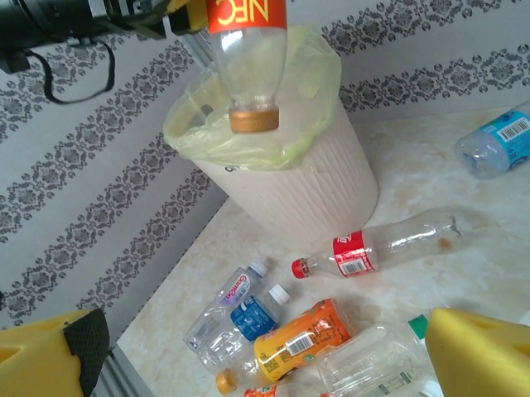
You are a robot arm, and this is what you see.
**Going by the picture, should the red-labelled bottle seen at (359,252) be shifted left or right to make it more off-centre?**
right

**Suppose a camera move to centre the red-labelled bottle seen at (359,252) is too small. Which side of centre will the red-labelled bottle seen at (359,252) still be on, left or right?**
right

